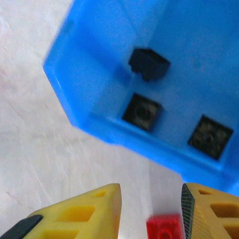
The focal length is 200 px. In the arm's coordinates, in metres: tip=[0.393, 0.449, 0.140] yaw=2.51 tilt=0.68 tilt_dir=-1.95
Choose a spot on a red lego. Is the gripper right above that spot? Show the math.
Red lego: at (164, 227)
Where the gripper would land: (174, 175)
Error right in the picture: about -0.009 m
Error up in the picture: about -0.047 m
Picture right, in the arm's axes = (cos(yaw), sin(yaw)) = (cos(2.51), sin(2.51)) = (-0.807, 0.590)
Picture up, in the arm's axes = (-sin(yaw), cos(yaw)) = (-0.590, -0.807)
Move = error right * picture right + error up * picture up = -0.009 * (-0.807, 0.590) + (-0.047) * (-0.590, -0.807) = (0.035, 0.033) m
Goal = tip + move = (0.393, 0.449) + (0.035, 0.033) = (0.428, 0.482) m
Distance to move = sqrt(0.035^2 + 0.033^2) = 0.048 m
Lined up (within 0.02 m)? 0.048 >= 0.02, so no
